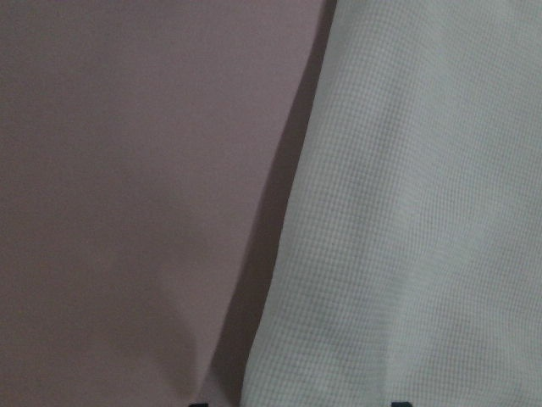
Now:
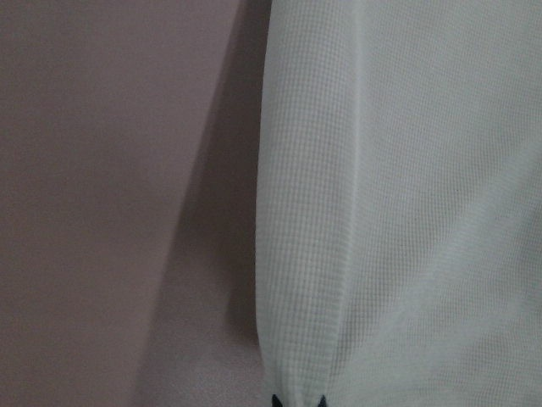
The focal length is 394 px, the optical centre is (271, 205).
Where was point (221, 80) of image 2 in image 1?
[287, 110]
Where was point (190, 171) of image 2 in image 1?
[252, 219]
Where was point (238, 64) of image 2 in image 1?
[306, 92]
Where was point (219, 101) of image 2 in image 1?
[285, 135]
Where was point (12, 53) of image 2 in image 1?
[48, 84]
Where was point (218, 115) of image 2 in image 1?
[284, 152]
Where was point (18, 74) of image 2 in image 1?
[54, 107]
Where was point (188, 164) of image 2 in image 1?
[249, 210]
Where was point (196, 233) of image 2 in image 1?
[257, 293]
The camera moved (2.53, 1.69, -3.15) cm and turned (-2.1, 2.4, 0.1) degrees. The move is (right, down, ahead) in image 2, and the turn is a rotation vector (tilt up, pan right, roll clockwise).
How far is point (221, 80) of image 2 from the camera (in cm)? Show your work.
Same point in image 1: (287, 110)
Lens distortion: small
Corrected for the turn = (287, 110) rotated by (2.1, -2.4, -0.1) degrees = (270, 95)
Parallax in x = 270 - 221 = 49 px
Pixels from centre = 270 - 271 = -1 px
Depth = (focal length * move right - pixels from centre * move ahead) / parallax = (394 * 2.53 - (-1) * (-3.15)) / 49 = (996.82 - 3.15) / 49 = 993.67 / 49 = 20.3 cm
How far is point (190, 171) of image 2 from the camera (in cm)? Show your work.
Same point in image 1: (252, 219)
Lens distortion: small
Corrected for the turn = (252, 219) rotated by (2.1, -2.4, -0.1) degrees = (235, 205)
Parallax in x = 235 - 190 = 45 px
Pixels from centre = 235 - 271 = -36 px
Depth = (focal length * move right - pixels from centre * move ahead) / parallax = (394 * 2.53 - (-36) * (-3.15)) / 45 = (996.82 - 113.4) / 45 = 883.42 / 45 = 19.6 cm
